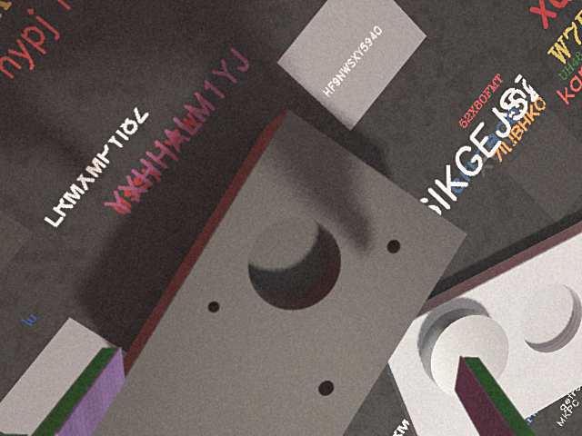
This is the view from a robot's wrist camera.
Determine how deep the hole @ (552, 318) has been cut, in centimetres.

0.5

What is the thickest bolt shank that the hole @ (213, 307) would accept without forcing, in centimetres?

0.4

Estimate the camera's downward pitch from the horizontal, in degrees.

76

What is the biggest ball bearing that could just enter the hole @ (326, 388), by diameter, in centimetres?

0.6

